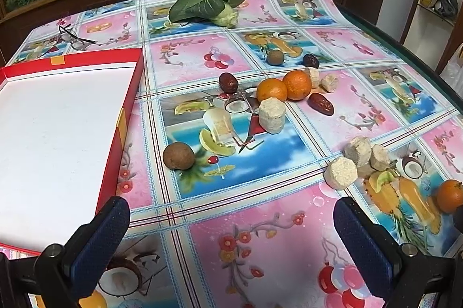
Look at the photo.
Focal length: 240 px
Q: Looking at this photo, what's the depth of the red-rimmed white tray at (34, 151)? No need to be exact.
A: 18 cm
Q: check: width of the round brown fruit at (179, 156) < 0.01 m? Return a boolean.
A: false
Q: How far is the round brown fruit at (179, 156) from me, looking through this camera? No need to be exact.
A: 18 cm
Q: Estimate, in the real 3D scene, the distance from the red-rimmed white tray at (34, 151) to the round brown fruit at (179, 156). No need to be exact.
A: 15 cm
